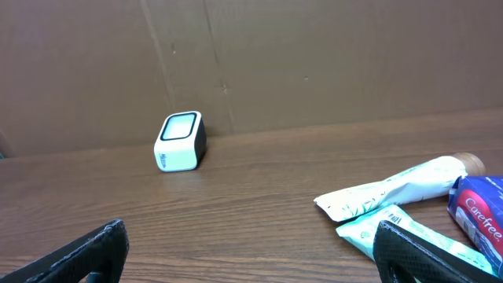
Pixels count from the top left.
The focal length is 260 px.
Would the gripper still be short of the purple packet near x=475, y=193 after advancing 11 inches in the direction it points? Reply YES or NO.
NO.
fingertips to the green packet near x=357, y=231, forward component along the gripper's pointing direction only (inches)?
6
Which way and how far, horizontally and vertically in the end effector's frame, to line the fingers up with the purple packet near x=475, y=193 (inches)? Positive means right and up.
+9, -3
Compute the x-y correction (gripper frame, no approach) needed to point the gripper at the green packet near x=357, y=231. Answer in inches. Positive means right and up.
+5, -6
